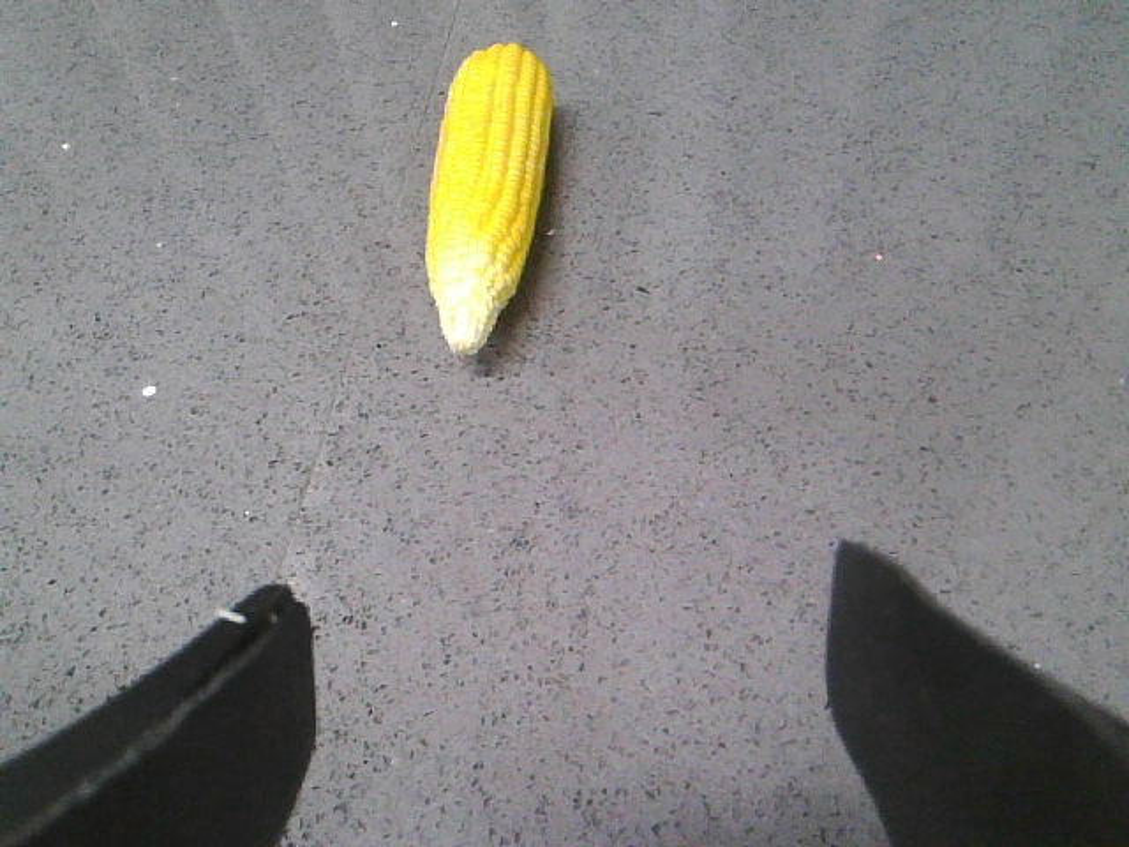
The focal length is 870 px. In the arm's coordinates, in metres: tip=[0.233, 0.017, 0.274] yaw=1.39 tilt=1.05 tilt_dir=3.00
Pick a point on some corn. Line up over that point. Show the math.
Corn: at (487, 177)
Where the gripper would land: below the picture
Error right in the picture: about -0.042 m
Error up in the picture: about 0.260 m
Picture right, in the arm's axes = (cos(yaw), sin(yaw)) = (cos(1.39), sin(1.39)) = (0.180, 0.984)
Picture up, in the arm's axes = (-sin(yaw), cos(yaw)) = (-0.984, 0.180)
Move = error right * picture right + error up * picture up = -0.042 * (0.180, 0.984) + 0.260 * (-0.984, 0.180) = (-0.263, 0.005) m
Target = tip + move = (0.233, 0.017) + (-0.263, 0.005) = (-0.030, 0.022) m
Distance to move = sqrt((-0.263)^2 + 0.005^2) = 0.263 m
Lined up to begin with (within 0.02 m)? 0.263 >= 0.02, so no
